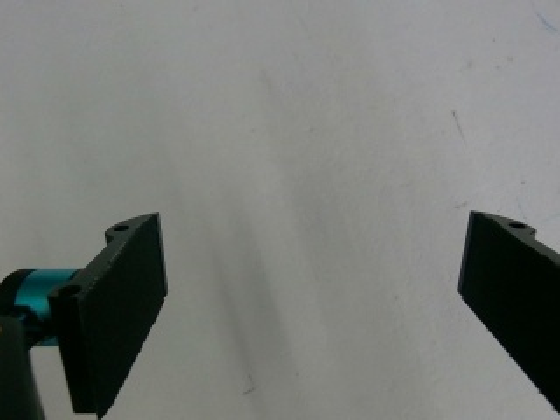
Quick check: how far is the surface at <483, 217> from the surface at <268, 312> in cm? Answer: 10.1cm
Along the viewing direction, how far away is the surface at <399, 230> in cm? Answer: 17.6cm
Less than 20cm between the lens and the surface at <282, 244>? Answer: Yes
